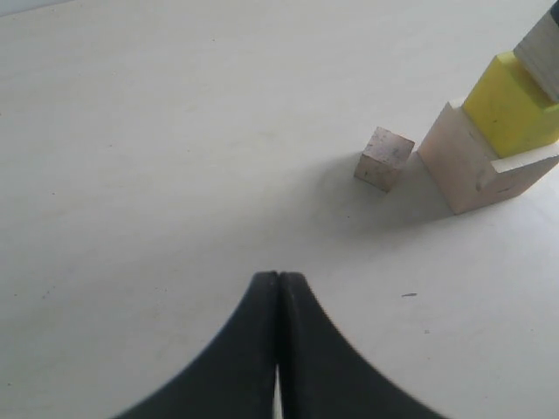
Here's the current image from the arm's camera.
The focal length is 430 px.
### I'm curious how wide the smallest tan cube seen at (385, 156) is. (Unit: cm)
3.8 cm

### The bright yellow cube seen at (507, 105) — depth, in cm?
33.4 cm

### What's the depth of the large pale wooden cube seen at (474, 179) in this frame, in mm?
379 mm

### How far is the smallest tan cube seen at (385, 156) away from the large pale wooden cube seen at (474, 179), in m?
0.078 m

